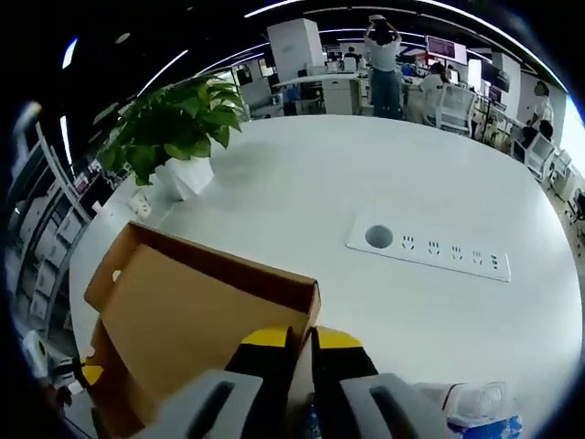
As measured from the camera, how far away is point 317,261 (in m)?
0.26

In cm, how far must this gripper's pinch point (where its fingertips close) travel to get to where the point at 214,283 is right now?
9.9

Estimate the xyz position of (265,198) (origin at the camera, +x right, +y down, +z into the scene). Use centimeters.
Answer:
(-6.9, -7.2, 36.5)

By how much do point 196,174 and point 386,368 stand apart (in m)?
0.53

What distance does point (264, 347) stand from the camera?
0.08 m

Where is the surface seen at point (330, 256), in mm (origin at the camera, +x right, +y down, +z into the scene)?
(39, 28, 259)

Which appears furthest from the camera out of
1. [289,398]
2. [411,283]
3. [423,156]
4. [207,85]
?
[423,156]

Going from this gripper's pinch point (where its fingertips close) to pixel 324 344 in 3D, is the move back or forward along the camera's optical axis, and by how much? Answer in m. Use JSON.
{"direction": "back", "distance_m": 0.042}

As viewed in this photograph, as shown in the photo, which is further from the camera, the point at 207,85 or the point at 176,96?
the point at 207,85

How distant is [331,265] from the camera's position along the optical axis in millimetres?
250

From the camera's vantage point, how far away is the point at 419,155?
1.270ft

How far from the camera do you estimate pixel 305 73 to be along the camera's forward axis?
337.3 centimetres

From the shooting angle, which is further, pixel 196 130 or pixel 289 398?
pixel 196 130

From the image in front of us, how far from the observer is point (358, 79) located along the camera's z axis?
1.91 m

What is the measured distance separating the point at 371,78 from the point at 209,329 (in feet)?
8.82

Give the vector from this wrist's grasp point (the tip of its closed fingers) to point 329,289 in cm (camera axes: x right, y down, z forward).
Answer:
(2.3, 1.0, 10.2)

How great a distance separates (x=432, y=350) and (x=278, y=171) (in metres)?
0.44

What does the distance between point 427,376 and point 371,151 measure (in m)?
0.46

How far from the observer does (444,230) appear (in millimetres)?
247

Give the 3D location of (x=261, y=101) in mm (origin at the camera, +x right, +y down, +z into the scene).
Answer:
(-681, -2316, 2690)

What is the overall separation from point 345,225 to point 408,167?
8.92 inches

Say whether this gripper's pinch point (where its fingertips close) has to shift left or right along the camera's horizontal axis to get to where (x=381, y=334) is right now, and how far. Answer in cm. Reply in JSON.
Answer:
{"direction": "right", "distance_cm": 7.8}

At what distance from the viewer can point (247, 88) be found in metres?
2.46

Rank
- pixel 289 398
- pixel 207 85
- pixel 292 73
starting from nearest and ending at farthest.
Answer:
pixel 289 398 → pixel 207 85 → pixel 292 73

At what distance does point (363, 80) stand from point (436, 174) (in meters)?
2.57

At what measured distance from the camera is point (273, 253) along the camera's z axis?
27.9cm

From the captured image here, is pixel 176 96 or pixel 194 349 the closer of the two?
pixel 194 349
